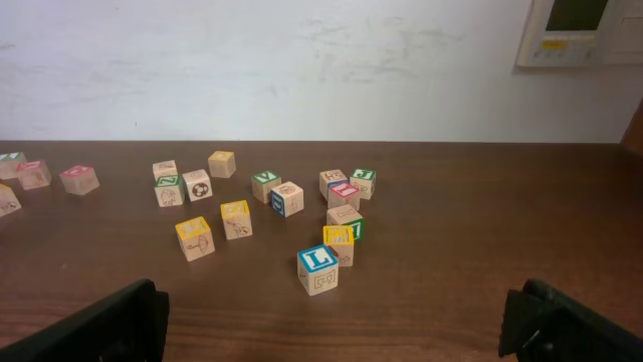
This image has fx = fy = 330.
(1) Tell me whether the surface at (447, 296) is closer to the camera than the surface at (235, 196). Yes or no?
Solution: yes
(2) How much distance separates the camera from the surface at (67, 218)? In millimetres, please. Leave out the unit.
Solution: 410
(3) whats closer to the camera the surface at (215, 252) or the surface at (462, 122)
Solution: surface at (215, 252)
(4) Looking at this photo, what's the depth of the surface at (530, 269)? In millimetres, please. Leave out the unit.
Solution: 335
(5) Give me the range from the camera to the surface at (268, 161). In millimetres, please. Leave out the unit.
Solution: 554
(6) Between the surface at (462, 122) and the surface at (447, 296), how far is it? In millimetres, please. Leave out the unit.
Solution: 411
